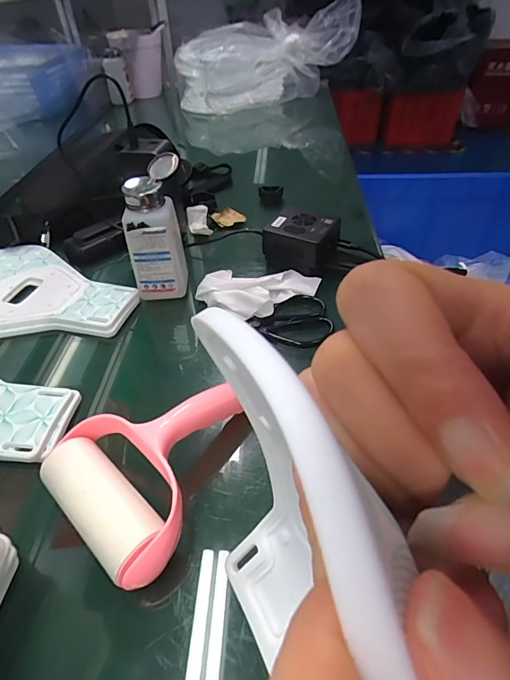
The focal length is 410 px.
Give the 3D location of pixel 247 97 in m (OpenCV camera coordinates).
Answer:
(-0.018, -0.613, 1.026)

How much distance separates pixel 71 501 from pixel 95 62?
4.086 feet

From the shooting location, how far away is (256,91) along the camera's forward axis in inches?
40.95

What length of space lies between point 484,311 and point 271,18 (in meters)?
1.26

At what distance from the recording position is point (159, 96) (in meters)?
1.16

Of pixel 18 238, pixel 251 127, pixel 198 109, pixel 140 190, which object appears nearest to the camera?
pixel 140 190

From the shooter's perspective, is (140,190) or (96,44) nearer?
(140,190)

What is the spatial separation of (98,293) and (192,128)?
2.695ft

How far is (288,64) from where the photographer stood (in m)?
1.05

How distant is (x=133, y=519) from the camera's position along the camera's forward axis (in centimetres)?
25.8

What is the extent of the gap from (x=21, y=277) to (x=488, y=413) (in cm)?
55.5

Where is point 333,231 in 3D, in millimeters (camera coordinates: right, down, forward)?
(97, -134, 504)

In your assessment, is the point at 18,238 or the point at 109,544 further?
the point at 18,238

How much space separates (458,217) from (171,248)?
2.315ft

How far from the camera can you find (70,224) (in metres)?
0.62

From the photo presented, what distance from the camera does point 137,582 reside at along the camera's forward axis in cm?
24.7

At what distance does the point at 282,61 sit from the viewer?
104.5 centimetres

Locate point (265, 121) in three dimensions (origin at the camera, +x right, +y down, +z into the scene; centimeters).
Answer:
(2.8, -60.8, 112.6)

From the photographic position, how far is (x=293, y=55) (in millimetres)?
1030

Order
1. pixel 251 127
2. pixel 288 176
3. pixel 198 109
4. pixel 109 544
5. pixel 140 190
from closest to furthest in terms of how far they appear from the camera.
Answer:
pixel 109 544, pixel 140 190, pixel 198 109, pixel 251 127, pixel 288 176

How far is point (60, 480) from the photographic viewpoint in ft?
0.91

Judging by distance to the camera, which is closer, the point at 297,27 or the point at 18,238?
the point at 18,238

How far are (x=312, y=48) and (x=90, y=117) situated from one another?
0.64 m
